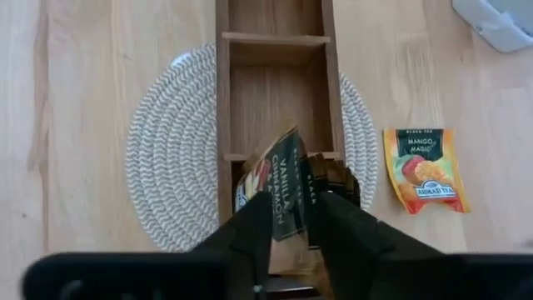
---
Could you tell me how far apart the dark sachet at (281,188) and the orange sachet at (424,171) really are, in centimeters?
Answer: 17
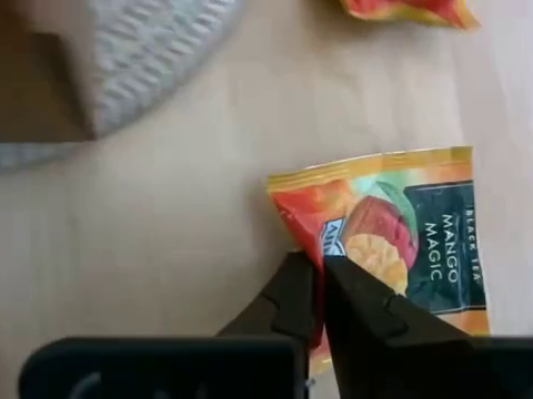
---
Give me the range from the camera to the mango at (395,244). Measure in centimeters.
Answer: 12
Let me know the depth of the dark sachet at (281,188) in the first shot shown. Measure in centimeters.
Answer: 12
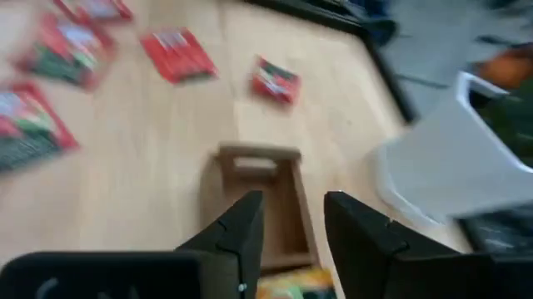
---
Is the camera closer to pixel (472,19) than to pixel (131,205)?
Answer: no
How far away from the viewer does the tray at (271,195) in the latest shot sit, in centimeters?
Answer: 26
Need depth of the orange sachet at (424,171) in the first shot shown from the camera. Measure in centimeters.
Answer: 23
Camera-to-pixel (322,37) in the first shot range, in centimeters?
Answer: 18
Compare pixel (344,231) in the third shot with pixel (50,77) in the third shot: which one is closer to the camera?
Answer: pixel (344,231) in the third shot
